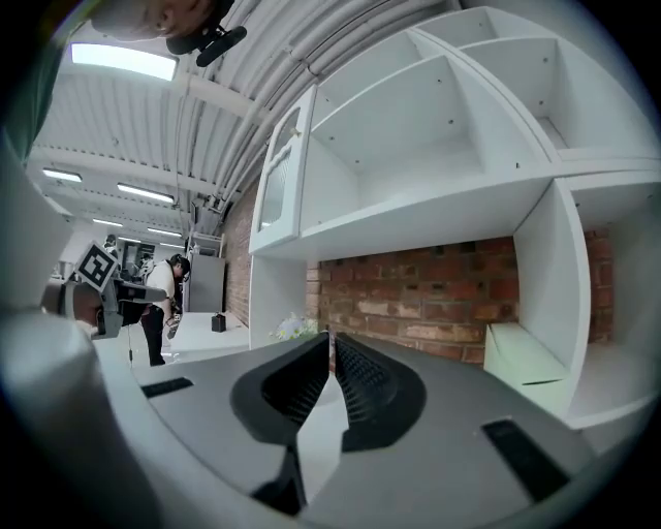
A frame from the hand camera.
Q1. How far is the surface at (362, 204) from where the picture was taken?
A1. 530 millimetres from the camera.

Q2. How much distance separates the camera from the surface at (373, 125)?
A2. Around 350 millimetres.

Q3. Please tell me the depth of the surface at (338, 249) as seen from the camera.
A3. 433 millimetres from the camera.

